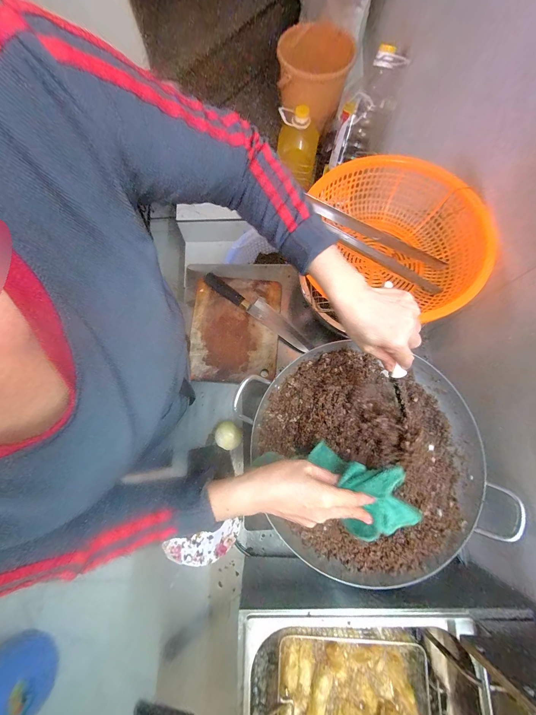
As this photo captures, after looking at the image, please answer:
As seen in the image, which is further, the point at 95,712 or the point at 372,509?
the point at 95,712

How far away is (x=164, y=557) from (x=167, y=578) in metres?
0.097

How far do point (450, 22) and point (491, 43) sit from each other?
126 millimetres

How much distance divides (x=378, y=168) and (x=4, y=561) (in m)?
0.729

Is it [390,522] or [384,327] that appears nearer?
[384,327]

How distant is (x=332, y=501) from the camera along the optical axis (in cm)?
27.8

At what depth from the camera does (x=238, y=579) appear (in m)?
0.524

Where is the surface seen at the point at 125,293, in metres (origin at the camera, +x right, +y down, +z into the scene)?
(-0.115, -0.052, 0.212)

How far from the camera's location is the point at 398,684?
1.246 feet

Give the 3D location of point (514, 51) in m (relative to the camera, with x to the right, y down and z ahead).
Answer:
(0.539, -0.668, 0.575)

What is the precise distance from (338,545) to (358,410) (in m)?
0.208

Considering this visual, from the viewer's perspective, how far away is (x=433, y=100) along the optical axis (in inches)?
30.73

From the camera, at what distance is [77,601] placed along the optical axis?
1.098 metres

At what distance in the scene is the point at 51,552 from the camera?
23.9 cm

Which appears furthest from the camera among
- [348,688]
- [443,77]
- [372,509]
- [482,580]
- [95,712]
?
[95,712]

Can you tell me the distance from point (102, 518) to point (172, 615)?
1.233 meters

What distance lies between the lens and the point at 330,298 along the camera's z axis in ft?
1.034

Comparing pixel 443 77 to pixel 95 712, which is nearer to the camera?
pixel 443 77

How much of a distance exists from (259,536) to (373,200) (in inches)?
29.18

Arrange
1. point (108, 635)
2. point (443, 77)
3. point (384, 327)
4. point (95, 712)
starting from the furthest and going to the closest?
point (108, 635) > point (95, 712) > point (443, 77) > point (384, 327)

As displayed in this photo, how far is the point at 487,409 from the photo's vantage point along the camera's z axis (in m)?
0.499

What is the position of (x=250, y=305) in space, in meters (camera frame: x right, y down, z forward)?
(-0.042, -0.126, 0.638)

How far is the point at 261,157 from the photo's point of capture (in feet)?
0.922
